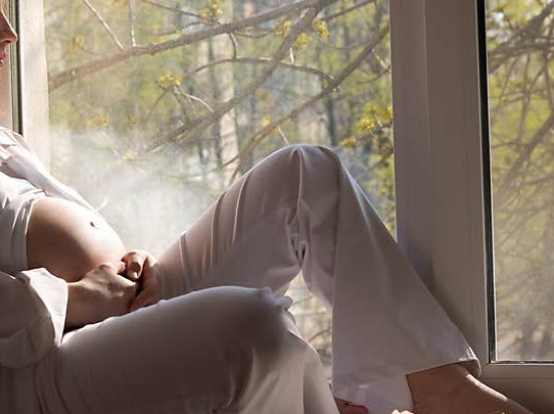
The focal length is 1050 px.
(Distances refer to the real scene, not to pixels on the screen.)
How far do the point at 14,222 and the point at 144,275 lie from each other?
0.78 ft

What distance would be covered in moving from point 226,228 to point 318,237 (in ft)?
0.55

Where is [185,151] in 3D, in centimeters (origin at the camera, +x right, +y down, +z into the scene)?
(-18, -11, 206)

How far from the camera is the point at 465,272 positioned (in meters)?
1.83

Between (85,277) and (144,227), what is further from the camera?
(144,227)

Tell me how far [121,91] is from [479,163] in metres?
0.73

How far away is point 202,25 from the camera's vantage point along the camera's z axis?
2052 mm

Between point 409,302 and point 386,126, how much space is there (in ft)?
1.25

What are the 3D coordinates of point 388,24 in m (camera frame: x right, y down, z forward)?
(0.20, -0.33, 1.94)

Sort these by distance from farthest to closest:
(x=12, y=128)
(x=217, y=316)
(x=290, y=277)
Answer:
(x=12, y=128), (x=290, y=277), (x=217, y=316)

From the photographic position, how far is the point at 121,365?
149 centimetres

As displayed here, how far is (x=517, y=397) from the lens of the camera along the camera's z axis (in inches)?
70.1

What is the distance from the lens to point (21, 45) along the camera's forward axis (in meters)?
2.17

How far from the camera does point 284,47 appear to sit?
199 centimetres

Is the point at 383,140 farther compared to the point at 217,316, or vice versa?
the point at 383,140

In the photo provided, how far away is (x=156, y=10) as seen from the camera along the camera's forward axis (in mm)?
2084

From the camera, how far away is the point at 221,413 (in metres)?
1.54

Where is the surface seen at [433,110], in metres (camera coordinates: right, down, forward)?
(0.27, -0.17, 1.85)

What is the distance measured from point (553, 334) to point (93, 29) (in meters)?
1.07

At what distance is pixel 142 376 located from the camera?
1.48 meters

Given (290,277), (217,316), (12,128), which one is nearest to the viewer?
(217,316)

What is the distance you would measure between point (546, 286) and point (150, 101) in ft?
2.74

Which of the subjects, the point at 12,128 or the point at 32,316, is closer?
the point at 32,316
